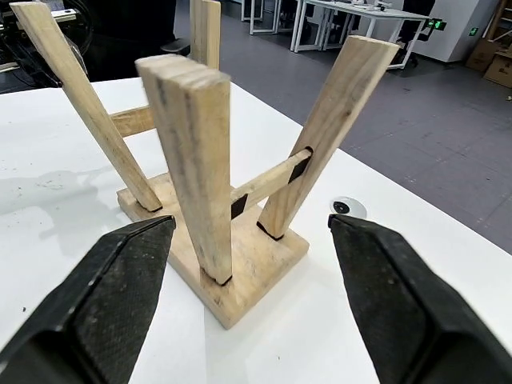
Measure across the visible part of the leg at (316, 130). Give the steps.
True size ≈ 3.0 cm
Edges: (305, 124), (338, 143)
Size in pixels = √((338 − 305)² + (143 − 124)²) = 38 px
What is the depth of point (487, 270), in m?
0.332
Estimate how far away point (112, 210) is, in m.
0.342
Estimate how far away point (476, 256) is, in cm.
34.7
